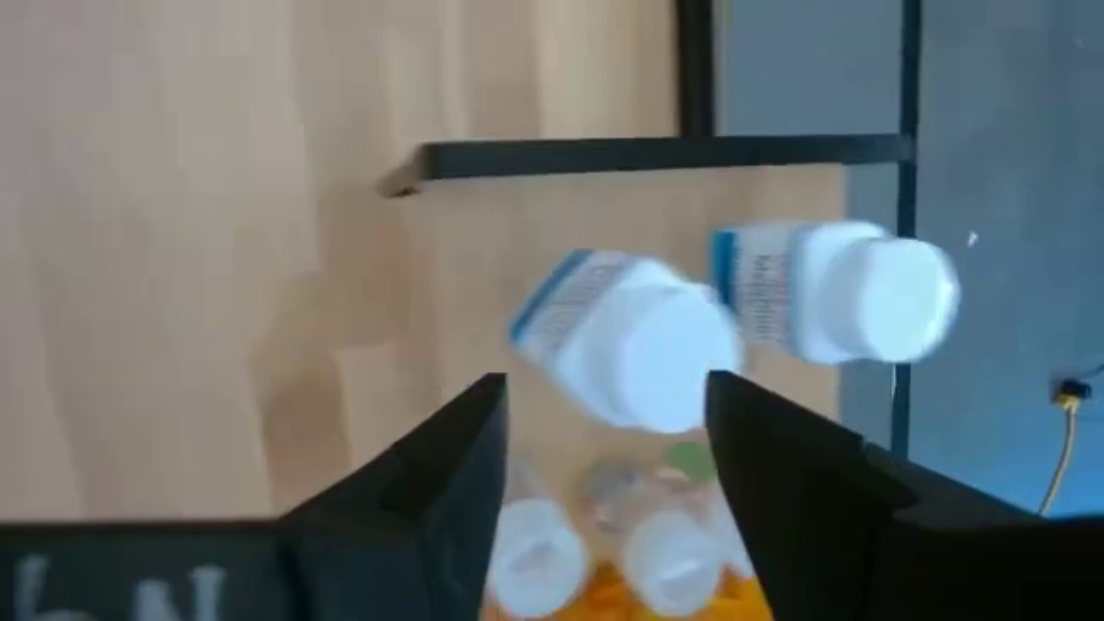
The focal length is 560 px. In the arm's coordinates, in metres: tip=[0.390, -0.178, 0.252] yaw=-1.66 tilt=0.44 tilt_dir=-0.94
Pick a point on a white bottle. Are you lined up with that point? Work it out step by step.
White bottle: pixel (837, 290)
Where the gripper would land: (483, 335)
Error right in the image ≈ 0.099 m
Error up in the image ≈ 0.019 m
Image right, in the arm's axes = (cos(yaw), sin(yaw)) = (cos(-1.66), sin(-1.66)) = (-0.089, -0.996)
Image up, in the arm's axes = (-sin(yaw), cos(yaw)) = (0.996, -0.089)
Move = error right × image right + error up × image up = 0.099 × (-0.089, -0.996) + 0.019 × (0.996, -0.089) = (0.010, -0.100) m
Target = tip + move = (0.390, -0.178) + (0.010, -0.100) = (0.400, -0.278) m
Distance to move = √(0.010² + (-0.100)²) = 0.100 m
Lined up (within 0.02 m)? 0.100 ≥ 0.02, so no
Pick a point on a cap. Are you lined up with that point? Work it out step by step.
Cap: pixel (894, 290)
Where the gripper would land: (483, 335)
Error right in the image ≈ 0.110 m
Error up in the image ≈ 0.020 m
Image right, in the arm's axes = (cos(yaw), sin(yaw)) = (cos(-1.66), sin(-1.66)) = (-0.089, -0.996)
Image up, in the arm's axes = (-sin(yaw), cos(yaw)) = (0.996, -0.089)
Move = error right × image right + error up × image up = 0.110 × (-0.089, -0.996) + 0.020 × (0.996, -0.089) = (0.010, -0.111) m
Target = tip + move = (0.390, -0.178) + (0.010, -0.111) = (0.400, -0.289) m
Distance to move = √(0.010² + (-0.111)²) = 0.111 m
Lined up (within 0.02 m)? 0.111 ≥ 0.02, so no
